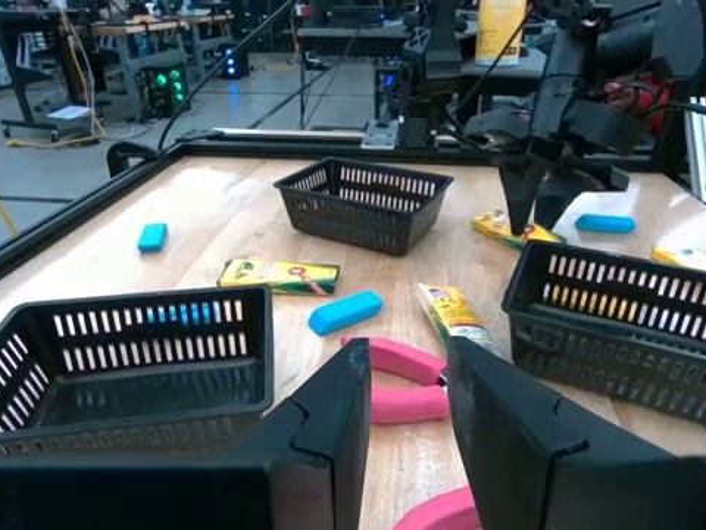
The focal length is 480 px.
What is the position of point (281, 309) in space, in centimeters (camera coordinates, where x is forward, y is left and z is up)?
(38.7, 5.8, -3.6)

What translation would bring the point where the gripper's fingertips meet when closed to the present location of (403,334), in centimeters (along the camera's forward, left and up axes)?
(24.8, -2.6, -3.2)

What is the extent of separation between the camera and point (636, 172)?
0.681 m

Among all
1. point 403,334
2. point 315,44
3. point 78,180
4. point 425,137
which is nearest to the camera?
point 403,334

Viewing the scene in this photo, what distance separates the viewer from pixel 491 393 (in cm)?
7.7

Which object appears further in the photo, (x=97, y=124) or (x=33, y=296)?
(x=97, y=124)

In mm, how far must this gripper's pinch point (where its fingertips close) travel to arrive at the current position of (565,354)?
220

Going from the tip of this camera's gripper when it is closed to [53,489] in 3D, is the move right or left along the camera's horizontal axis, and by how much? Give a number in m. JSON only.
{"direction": "left", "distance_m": 0.035}

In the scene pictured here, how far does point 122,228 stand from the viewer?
1.737ft

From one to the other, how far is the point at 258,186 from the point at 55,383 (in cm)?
38.4

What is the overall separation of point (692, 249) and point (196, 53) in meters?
5.324

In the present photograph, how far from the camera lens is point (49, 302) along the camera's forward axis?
295 millimetres

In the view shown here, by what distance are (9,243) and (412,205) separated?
0.403 m

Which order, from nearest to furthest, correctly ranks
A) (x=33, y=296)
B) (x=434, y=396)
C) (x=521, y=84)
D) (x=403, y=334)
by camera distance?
(x=434, y=396) < (x=403, y=334) < (x=33, y=296) < (x=521, y=84)

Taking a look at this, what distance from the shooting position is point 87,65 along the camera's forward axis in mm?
4383

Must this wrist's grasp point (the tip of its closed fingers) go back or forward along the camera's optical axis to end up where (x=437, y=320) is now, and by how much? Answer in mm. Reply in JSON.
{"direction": "forward", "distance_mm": 233}

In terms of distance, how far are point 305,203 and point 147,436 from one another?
0.966ft

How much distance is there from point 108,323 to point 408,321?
8.26 inches

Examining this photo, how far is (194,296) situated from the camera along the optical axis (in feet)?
1.036

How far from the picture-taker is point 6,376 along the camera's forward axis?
0.271 metres

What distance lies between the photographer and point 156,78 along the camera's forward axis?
4.685 m

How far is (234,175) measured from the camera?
68.2 centimetres

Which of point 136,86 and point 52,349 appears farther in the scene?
point 136,86

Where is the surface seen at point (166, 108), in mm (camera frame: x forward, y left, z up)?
(4794, 1861, 1567)

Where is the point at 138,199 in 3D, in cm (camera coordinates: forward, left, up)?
(60.4, 27.0, 8.2)

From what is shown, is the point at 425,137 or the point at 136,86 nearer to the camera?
the point at 425,137

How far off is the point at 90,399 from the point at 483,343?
0.832 feet
